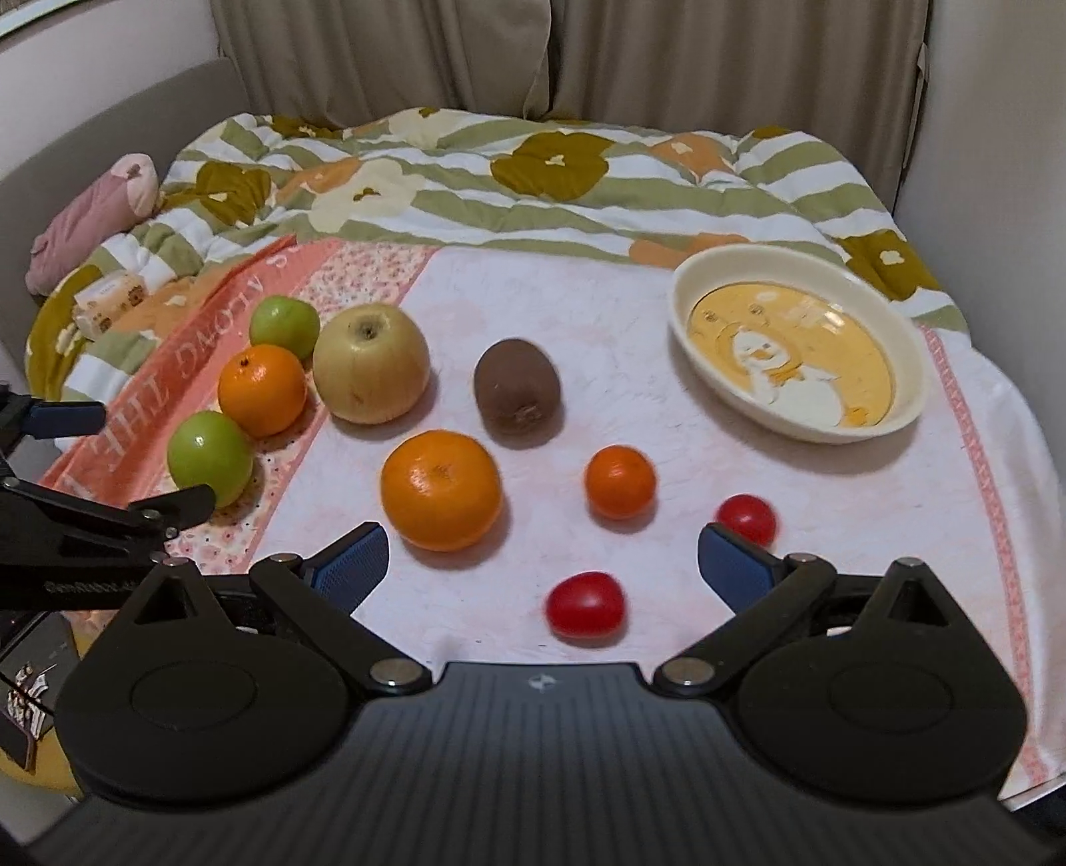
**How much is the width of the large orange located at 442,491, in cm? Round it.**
roughly 6 cm

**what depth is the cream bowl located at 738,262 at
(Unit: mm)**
Looks like 362 mm.

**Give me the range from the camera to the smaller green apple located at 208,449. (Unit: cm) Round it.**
That's 23 cm.

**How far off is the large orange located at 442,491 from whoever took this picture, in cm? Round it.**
I'd estimate 21 cm.

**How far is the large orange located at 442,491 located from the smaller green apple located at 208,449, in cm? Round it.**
That's roughly 14 cm.

